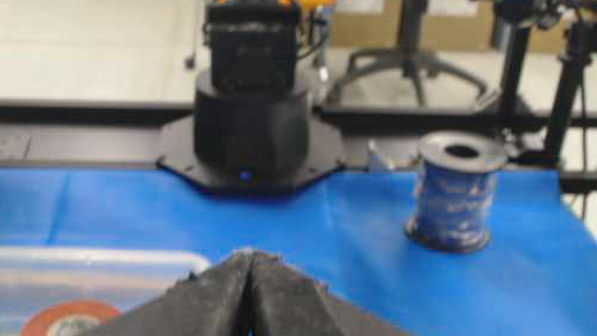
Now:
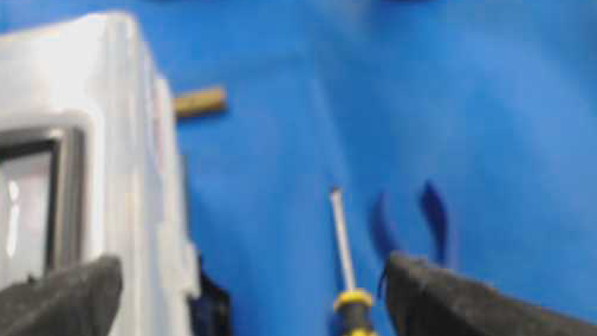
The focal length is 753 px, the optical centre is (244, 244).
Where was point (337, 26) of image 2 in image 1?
[369, 257]
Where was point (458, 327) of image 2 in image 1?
on the gripper
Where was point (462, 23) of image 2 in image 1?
[485, 278]
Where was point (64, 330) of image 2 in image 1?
on the gripper
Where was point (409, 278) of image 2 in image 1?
on the gripper
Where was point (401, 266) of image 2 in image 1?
on the gripper
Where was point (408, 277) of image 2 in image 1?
on the gripper
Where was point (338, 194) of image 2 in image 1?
out of view
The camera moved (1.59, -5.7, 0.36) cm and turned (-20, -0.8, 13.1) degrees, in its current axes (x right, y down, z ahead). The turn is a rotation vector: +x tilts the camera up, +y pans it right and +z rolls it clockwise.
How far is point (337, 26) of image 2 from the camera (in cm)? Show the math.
In image 1: (369, 257)
Lens distortion: small
Corrected for the turn = (369, 257) rotated by (20, 0.8, -13.1) degrees = (356, -46)
Disparity in y = -46 - 26 = -72 px
Pixels from centre = -46 - 244 = -290 px
Depth = (focal length × move down - pixels from centre × move ahead) / disparity = (753 × (-5.7) - (-290) × 0.36) / (-72) = (-4292.1 - (-104.4)) / (-72) = -4187.7 / (-72) = 58.2 cm
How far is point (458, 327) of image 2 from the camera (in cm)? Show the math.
In image 1: it moves with the camera, so can't triangulate
Depth ≈ 11.9 cm
